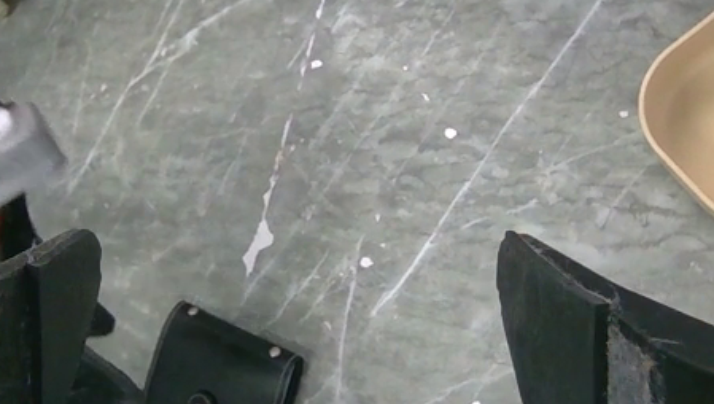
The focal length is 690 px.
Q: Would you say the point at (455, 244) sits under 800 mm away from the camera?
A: Yes.
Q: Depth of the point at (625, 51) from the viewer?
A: 384 mm.
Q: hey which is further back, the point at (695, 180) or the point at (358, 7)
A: The point at (358, 7) is the farther one.
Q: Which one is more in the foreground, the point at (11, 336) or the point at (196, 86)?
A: The point at (11, 336), it seems.
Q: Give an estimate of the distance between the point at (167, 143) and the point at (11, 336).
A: Estimated: 431 mm.
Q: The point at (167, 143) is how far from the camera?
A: About 522 mm from the camera.
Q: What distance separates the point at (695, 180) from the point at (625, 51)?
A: Roughly 81 mm.
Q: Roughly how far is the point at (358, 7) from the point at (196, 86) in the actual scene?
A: Roughly 142 mm in a straight line.
